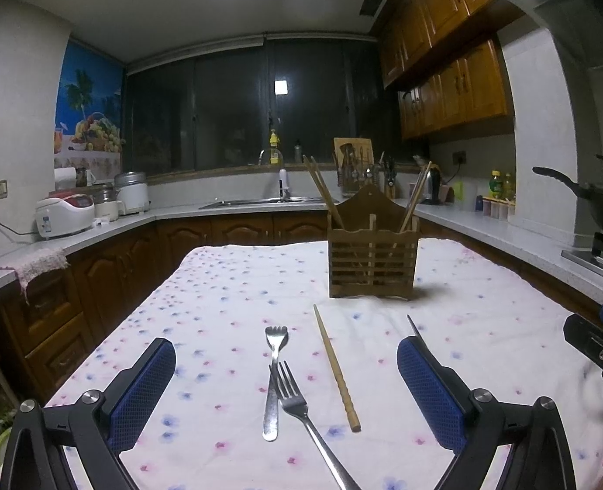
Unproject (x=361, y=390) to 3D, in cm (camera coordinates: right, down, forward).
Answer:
(6.1, 14.3, 23.5)

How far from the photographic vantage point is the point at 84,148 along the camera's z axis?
1.438 metres

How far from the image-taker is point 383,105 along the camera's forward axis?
1.987 m

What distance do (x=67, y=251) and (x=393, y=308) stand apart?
3.495ft

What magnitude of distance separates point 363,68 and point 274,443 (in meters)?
2.487

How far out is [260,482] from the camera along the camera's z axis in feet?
0.442

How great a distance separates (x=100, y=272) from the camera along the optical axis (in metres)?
0.930

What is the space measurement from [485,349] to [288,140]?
204.7cm

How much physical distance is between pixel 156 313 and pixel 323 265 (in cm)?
36.8

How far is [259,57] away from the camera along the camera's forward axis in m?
1.885

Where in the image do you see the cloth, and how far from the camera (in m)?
(217, 304), 0.428 m

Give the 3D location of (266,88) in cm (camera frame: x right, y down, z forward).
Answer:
(-27.2, -130.7, 195.9)

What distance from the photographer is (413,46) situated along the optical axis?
1223 millimetres

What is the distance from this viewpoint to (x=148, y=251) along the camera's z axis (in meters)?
1.356

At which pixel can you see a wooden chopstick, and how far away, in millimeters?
[336,369], 269 millimeters

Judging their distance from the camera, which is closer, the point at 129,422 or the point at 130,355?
the point at 129,422

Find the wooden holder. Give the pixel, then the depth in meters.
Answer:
(372, 260), 0.423 meters

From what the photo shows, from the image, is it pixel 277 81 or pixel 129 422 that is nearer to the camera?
pixel 129 422

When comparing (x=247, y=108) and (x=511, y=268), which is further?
(x=247, y=108)

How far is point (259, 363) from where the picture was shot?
28.0 centimetres
